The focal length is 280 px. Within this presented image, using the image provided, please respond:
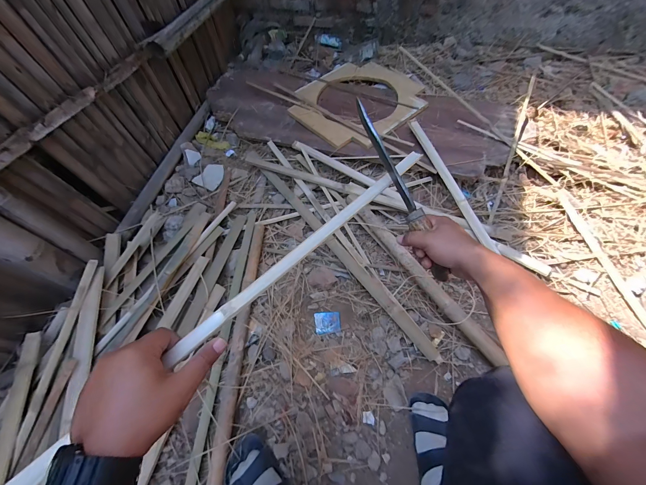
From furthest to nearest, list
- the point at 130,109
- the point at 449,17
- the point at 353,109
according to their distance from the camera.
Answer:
the point at 449,17 > the point at 353,109 > the point at 130,109

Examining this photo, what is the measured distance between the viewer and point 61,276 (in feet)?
2.355

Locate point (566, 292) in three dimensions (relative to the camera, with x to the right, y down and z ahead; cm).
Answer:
(69.3, 14.1, 80.4)

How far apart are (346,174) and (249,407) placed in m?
0.765

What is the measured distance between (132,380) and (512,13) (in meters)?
1.814

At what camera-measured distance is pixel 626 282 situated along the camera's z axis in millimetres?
778

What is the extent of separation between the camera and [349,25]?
1.388 m

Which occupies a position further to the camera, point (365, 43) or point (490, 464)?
point (365, 43)

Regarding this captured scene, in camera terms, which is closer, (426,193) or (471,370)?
(471,370)

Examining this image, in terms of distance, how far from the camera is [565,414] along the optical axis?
10.19 inches

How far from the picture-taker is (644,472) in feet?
0.673

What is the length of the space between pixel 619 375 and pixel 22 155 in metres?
1.074

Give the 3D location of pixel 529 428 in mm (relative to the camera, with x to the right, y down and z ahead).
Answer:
(213, 191, 290)

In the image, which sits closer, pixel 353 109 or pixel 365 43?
pixel 353 109

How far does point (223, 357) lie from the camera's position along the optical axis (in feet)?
2.400

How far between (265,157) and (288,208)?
9.67 inches

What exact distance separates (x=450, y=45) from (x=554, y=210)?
944mm

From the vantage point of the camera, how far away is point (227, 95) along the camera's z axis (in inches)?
47.93

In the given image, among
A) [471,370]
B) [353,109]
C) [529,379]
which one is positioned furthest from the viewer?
[353,109]

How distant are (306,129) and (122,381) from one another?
3.334 ft

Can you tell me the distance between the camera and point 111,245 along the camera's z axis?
819 millimetres

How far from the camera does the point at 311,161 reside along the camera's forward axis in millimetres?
1014

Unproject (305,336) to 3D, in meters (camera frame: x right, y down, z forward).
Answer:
(-0.049, 0.261, 0.785)
